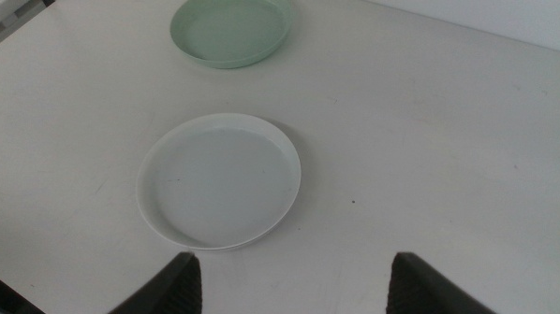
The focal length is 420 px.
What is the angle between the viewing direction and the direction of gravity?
around 37°
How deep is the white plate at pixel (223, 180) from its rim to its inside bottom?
around 15 mm
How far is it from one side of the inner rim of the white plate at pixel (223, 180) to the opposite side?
around 175 mm
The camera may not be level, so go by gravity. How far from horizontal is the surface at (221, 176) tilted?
around 0°
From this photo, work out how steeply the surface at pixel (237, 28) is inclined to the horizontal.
around 1°
